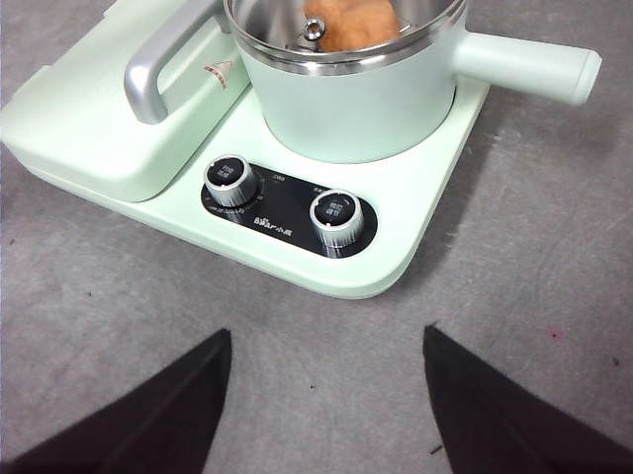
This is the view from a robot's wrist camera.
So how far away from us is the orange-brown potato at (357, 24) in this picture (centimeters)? Maybe 28.1 centimeters.
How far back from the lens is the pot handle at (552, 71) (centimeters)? It's 26.1 centimeters away.
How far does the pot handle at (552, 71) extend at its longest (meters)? I make the pot handle at (552, 71) about 0.081 meters.
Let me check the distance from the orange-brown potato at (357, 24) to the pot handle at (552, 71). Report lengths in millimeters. Roughly 120 millimeters.
